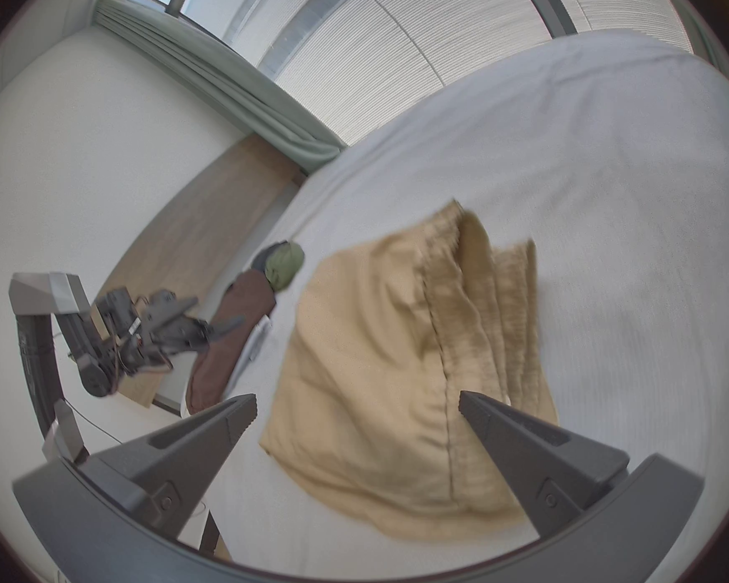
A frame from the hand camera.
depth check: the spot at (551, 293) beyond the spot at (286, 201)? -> no
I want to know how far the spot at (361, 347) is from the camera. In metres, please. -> 0.160 m
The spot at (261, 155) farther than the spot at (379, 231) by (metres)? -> 0.760 m
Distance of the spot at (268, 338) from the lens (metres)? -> 0.369 m
